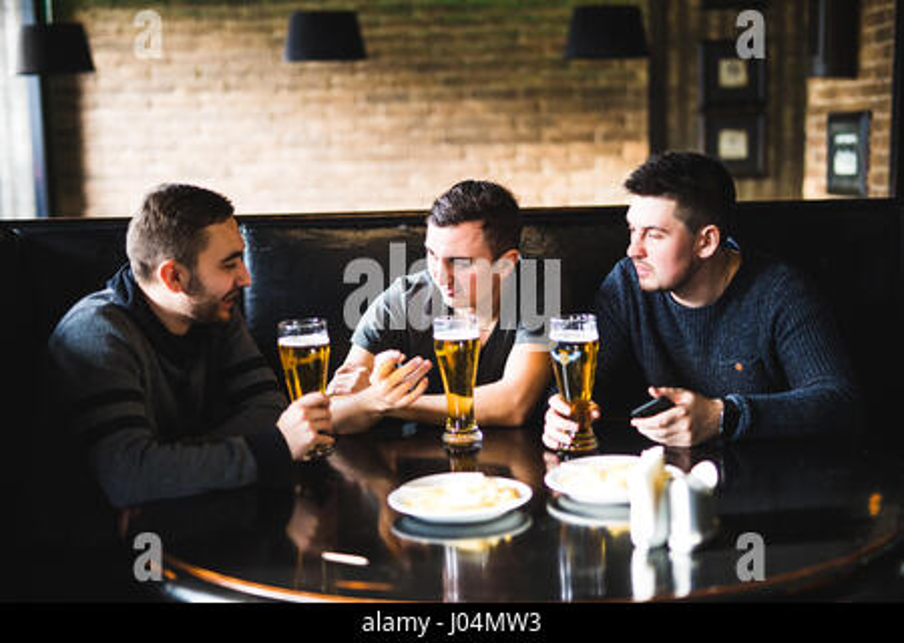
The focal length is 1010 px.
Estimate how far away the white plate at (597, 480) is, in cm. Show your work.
Edges: (544, 480), (630, 480)
Real span ≈ 13.6 cm
Apparent span = 630 - 544 = 86 px
Distance from the camera = focal length * real span / apparent span = 1010 * 13.6 / 86 = 159.7 cm
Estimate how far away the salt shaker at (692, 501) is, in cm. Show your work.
Edges: (694, 465), (692, 552)
Real span ≈ 11.6 cm
Apparent span = sqrt((694 - 692)^2 + (552 - 465)^2) = 87 px
Distance from the camera = focal length * real span / apparent span = 1010 * 11.6 / 87 = 134.7 cm
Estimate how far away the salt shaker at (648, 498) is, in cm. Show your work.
Edges: (648, 448), (647, 551)
Real span ≈ 13.9 cm
Apparent span = sqrt((648 - 647)^2 + (551 - 448)^2) = 103 px
Distance from the camera = focal length * real span / apparent span = 1010 * 13.9 / 103 = 136.3 cm
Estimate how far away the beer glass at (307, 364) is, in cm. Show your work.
Edges: (298, 318), (313, 394)
Real span ≈ 14.2 cm
Apparent span = sqrt((313 - 298)^2 + (394 - 318)^2) = 77 px
Distance from the camera = focal length * real span / apparent span = 1010 * 14.2 / 77 = 186.3 cm
